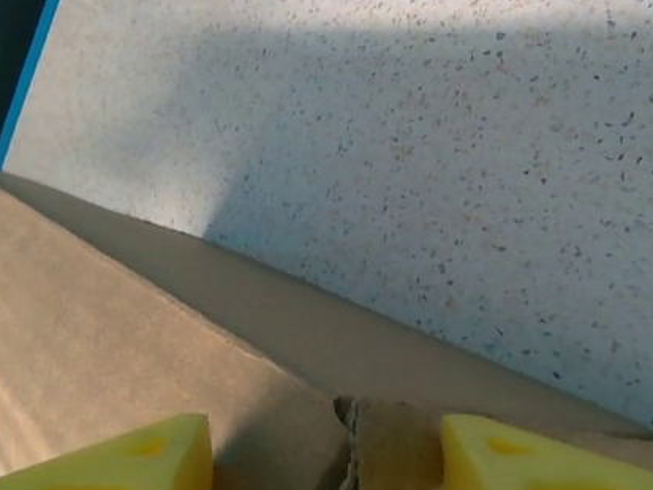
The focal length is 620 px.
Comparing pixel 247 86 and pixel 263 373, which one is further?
pixel 247 86

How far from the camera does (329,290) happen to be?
309mm

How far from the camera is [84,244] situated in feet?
0.49

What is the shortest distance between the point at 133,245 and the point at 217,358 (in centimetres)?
8.3

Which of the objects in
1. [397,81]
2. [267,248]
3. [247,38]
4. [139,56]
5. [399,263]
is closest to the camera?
[399,263]

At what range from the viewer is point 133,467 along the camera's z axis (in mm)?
75

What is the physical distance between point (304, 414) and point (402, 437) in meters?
0.01

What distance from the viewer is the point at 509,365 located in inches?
9.33

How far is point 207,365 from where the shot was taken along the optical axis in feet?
0.34

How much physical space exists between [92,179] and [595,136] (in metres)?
0.42

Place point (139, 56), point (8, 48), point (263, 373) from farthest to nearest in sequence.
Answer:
point (8, 48) > point (139, 56) > point (263, 373)

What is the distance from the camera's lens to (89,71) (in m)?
0.58

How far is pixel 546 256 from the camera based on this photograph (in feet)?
0.77

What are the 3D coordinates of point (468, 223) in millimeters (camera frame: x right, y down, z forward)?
(60, -9, 262)

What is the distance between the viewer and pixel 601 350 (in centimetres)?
21.6

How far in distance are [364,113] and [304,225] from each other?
6.7 centimetres

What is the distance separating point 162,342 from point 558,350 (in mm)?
159

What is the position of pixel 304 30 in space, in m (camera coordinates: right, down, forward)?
(-0.013, -0.129, 0.367)

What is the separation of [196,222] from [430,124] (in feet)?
0.59

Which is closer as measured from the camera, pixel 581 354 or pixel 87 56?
pixel 581 354

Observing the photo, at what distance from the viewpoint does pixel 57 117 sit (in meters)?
0.62

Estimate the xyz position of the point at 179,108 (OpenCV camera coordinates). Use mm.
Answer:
(-108, -101, 450)
